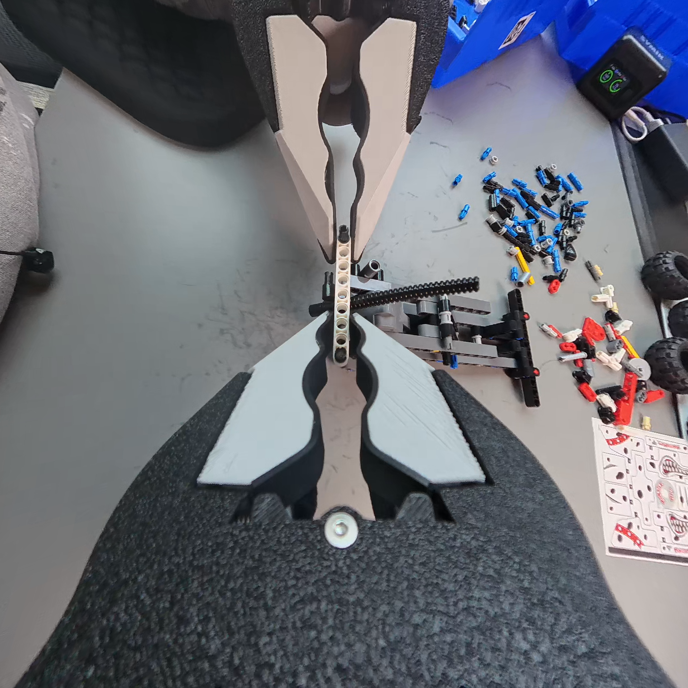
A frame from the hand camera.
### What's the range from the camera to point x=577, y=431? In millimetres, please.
251 mm

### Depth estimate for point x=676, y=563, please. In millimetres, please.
244 mm

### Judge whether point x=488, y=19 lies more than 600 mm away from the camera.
No

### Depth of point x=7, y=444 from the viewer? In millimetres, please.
147 mm

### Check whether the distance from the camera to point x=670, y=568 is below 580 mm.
Yes

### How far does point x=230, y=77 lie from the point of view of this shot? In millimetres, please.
220 mm

